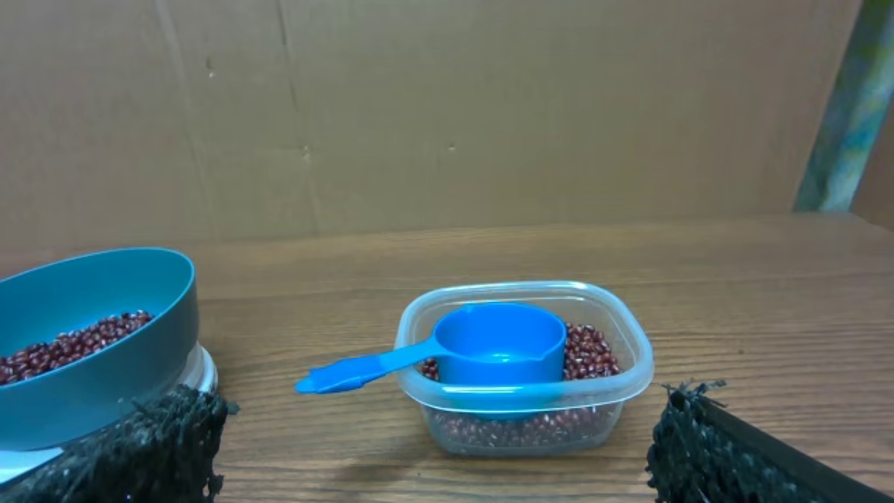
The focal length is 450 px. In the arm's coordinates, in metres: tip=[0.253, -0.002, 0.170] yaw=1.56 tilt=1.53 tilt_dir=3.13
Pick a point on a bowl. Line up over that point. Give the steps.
Bowl: pixel (57, 405)
Going straight down, the gripper lands: below the image
Error right in the image ~ -0.219 m
Error up in the image ~ 0.113 m
Image right, in the arm's axes = (cos(yaw), sin(yaw)) = (cos(1.56), sin(1.56)) = (0.011, 1.000)
Image up, in the arm's axes = (-sin(yaw), cos(yaw)) = (-1.000, 0.011)
Move = error right * image right + error up * image up = -0.219 * (0.011, 1.000) + 0.113 * (-1.000, 0.011) = (-0.115, -0.218) m
Target = tip + move = (0.253, -0.002) + (-0.115, -0.218) = (0.138, -0.220) m
Length of the move = sqrt((-0.115)**2 + (-0.218)**2) = 0.246 m
Lined up before the move (within 0.02 m)? 0.246 >= 0.02, so no
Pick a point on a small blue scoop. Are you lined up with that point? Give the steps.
Small blue scoop: pixel (495, 343)
Going straight down, the gripper lands: below the image
Error right in the image ~ 0.031 m
Error up in the image ~ 0.202 m
Image right, in the arm's axes = (cos(yaw), sin(yaw)) = (cos(1.56), sin(1.56)) = (0.011, 1.000)
Image up, in the arm's axes = (-sin(yaw), cos(yaw)) = (-1.000, 0.011)
Move = error right * image right + error up * image up = 0.031 * (0.011, 1.000) + 0.202 * (-1.000, 0.011) = (-0.202, 0.033) m
Target = tip + move = (0.253, -0.002) + (-0.202, 0.033) = (0.051, 0.031) m
Length of the move = sqrt((-0.202)**2 + 0.033**2) = 0.205 m
Lined up (within 0.02 m)? 0.205 >= 0.02, so no
